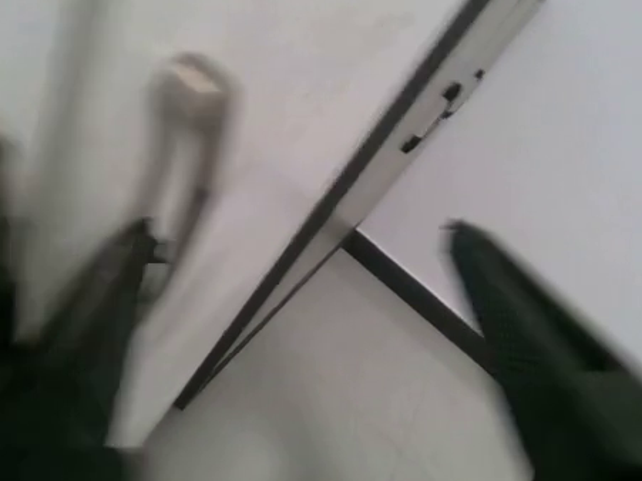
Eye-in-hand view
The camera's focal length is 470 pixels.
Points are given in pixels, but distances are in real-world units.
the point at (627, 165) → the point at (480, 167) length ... 31 centimeters
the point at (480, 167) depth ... 123 centimeters
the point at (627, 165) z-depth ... 115 centimeters
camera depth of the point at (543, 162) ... 121 centimeters
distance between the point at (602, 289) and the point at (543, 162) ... 36 centimeters
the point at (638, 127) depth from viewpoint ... 112 centimeters
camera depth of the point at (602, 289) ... 126 centimeters
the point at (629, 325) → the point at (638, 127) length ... 49 centimeters
